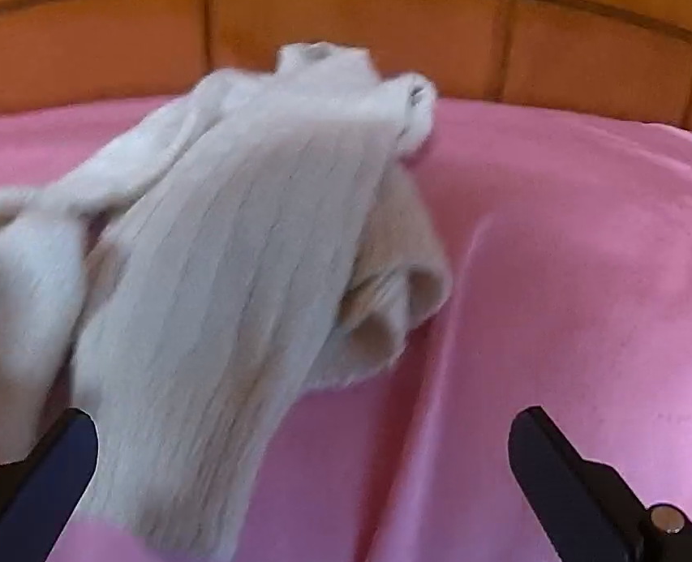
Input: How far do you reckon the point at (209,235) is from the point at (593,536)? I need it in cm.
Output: 18.8 cm
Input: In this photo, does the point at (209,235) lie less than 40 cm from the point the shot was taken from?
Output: Yes
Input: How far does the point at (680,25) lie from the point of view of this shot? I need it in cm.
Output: 58.7 cm
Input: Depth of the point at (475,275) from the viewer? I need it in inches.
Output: 11.5 in
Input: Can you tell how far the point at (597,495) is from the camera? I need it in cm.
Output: 7.4 cm
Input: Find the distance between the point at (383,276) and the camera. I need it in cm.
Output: 22.2 cm
